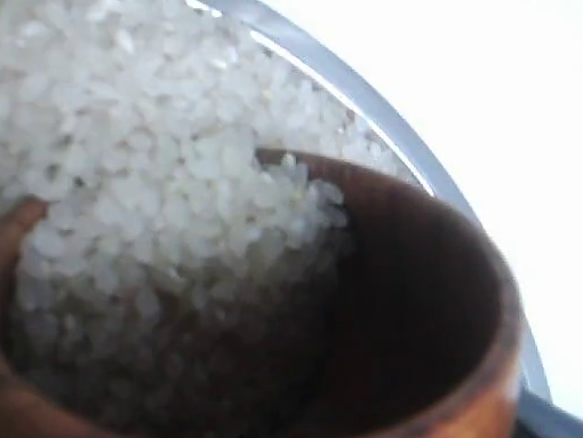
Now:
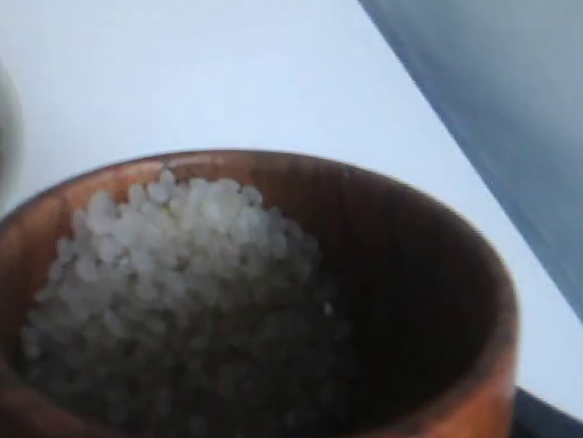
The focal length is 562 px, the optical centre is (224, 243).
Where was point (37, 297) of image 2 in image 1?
moved
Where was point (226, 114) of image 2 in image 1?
out of view
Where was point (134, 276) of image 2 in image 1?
moved
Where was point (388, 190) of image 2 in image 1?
on the gripper
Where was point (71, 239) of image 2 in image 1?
moved
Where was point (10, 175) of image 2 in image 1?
out of view
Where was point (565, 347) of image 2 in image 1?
out of view
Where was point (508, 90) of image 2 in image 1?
out of view
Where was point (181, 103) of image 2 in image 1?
out of view
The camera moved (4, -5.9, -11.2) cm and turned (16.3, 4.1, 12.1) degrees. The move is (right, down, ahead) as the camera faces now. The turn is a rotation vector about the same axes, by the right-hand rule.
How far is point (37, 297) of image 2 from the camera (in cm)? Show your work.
Same point in image 1: it moved, so can't triangulate
Depth ~ 8.9 cm
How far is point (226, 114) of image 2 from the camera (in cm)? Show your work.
Same point in image 1: out of view, so can't triangulate
Depth ~ 32.5 cm
